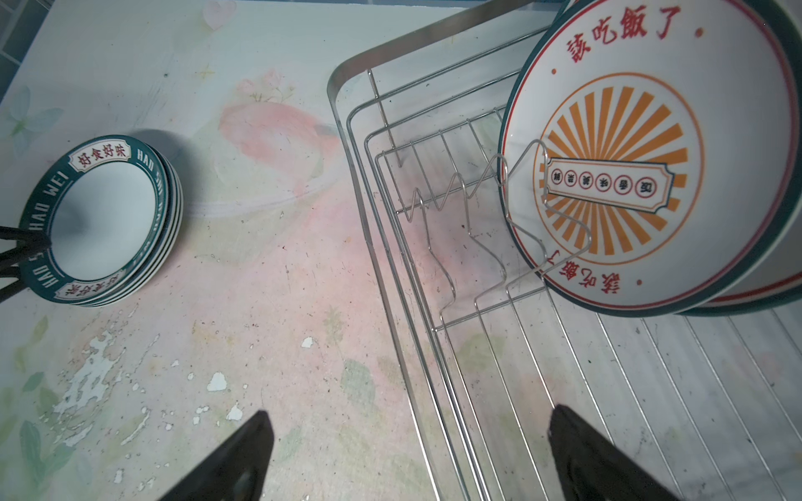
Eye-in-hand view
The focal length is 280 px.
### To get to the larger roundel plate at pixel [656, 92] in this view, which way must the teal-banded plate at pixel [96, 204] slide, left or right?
right

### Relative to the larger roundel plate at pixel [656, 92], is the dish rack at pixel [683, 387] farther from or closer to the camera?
farther

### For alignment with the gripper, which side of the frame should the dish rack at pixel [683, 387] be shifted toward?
left

